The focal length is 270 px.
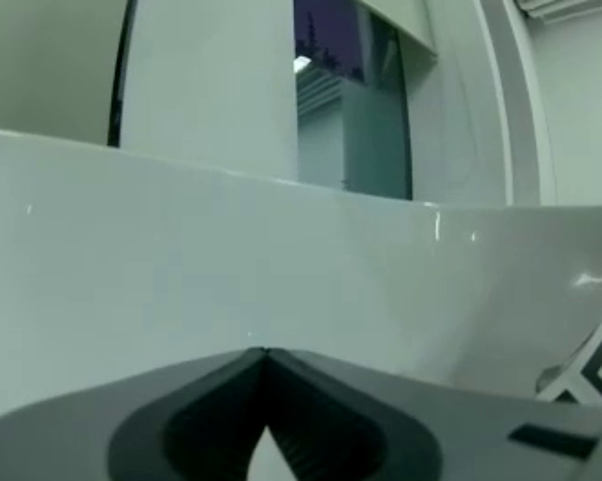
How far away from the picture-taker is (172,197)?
17.9cm

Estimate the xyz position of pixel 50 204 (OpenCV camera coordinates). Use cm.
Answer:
(-16.6, -2.0, 13.9)

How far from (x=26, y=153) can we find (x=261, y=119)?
246 millimetres

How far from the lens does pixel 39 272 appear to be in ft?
0.448

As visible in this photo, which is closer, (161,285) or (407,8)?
(161,285)

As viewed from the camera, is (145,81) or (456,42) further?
(456,42)

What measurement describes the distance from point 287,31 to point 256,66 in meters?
0.088

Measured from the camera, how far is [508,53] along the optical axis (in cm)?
123.8

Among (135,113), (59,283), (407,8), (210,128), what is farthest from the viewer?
(407,8)

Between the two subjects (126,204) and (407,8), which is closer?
(126,204)

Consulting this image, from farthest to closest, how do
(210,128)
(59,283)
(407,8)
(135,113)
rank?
(407,8) → (210,128) → (135,113) → (59,283)

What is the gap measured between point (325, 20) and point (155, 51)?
2.501ft

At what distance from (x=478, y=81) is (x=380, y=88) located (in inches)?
15.03

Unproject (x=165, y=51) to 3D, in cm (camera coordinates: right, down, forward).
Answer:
(-14.2, -20.1, 23.1)

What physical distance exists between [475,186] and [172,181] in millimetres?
994

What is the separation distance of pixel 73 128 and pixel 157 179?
289 mm

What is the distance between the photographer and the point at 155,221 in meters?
0.173

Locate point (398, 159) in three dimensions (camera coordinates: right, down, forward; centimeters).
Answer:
(40.4, -32.6, 107.4)

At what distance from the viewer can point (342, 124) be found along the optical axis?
0.958 m

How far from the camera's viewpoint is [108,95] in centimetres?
32.9

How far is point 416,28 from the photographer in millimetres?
799

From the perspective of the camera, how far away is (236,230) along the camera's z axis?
207 mm

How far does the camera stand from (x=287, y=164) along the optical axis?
33.5 centimetres
